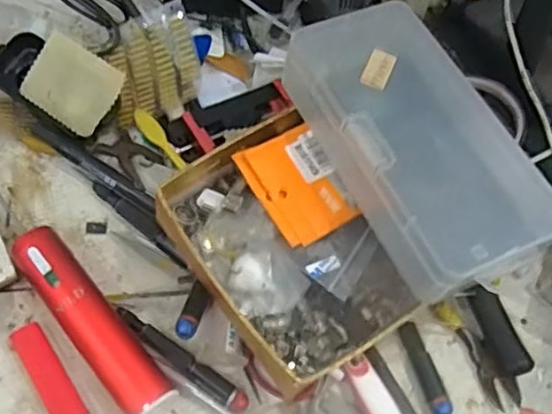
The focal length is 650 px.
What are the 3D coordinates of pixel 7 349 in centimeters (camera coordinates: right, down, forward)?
(-17.7, 9.4, 41.3)

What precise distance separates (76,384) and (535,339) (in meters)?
0.314

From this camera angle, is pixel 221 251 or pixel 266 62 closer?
pixel 221 251

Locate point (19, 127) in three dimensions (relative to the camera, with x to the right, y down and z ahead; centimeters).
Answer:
(-20.1, -6.2, 48.9)

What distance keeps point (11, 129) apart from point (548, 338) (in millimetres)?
423

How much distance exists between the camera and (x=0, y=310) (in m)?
0.425

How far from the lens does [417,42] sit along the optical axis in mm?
428

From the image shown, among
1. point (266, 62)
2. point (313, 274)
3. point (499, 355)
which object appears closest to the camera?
point (313, 274)

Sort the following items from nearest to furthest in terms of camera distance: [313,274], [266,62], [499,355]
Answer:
[313,274] < [499,355] < [266,62]

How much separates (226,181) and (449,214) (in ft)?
0.478

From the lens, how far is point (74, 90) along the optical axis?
48.6 cm

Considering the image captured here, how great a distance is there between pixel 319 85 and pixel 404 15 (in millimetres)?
78

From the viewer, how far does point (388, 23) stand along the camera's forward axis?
1.406 feet

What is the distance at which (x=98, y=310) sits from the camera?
403 mm

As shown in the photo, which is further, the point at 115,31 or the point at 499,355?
the point at 115,31

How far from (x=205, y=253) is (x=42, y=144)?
0.576ft

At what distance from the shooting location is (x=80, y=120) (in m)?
0.481

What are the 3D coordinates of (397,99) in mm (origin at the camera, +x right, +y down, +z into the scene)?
(77, -69, 421)

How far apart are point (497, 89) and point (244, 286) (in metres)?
0.271

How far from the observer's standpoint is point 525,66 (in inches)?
20.90

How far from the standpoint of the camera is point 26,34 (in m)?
0.502

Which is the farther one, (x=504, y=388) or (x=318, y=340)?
(x=504, y=388)

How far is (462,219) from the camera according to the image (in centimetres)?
40.7
